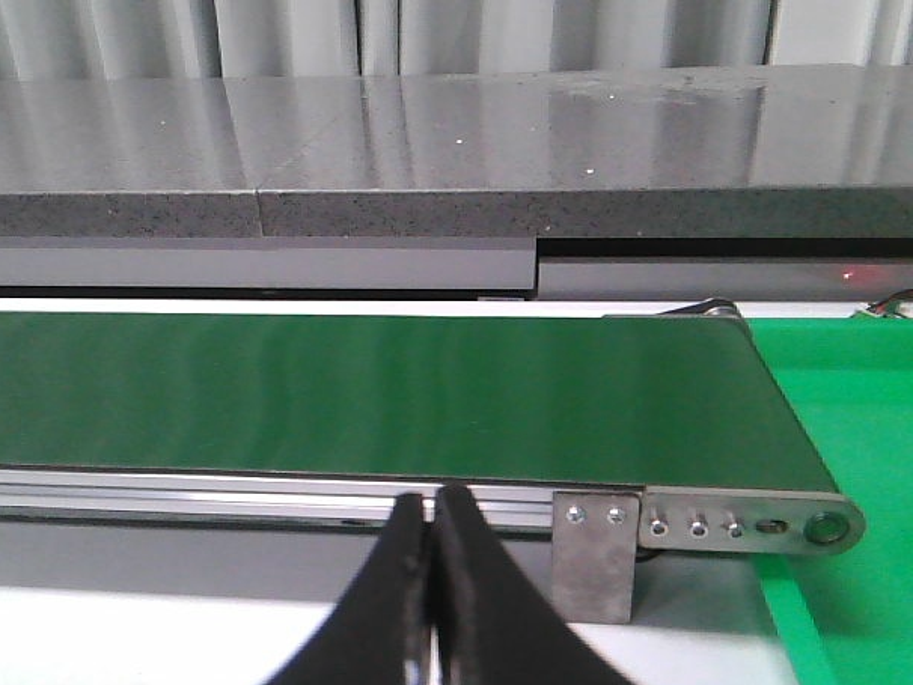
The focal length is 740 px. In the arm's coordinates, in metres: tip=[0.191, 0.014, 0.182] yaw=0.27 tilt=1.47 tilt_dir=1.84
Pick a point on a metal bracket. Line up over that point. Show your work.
Metal bracket: pixel (592, 523)
Where the gripper would land: below the picture
Offset right in the picture ~ 0.060 m
Offset up in the picture ~ 0.142 m
Picture right, in the arm's axes = (cos(yaw), sin(yaw)) = (cos(0.27), sin(0.27)) = (0.964, 0.267)
Picture up, in the arm's axes = (-sin(yaw), cos(yaw)) = (-0.267, 0.964)
Move = offset right * picture right + offset up * picture up = 0.060 * (0.964, 0.267) + 0.142 * (-0.267, 0.964) = (0.020, 0.153) m
New position = tip + move = (0.191, 0.014) + (0.020, 0.153) = (0.211, 0.167) m
Length of the move = sqrt(0.020**2 + 0.153**2) = 0.154 m
Lined up before the move (within 0.02 m)? 0.154 >= 0.02, so no
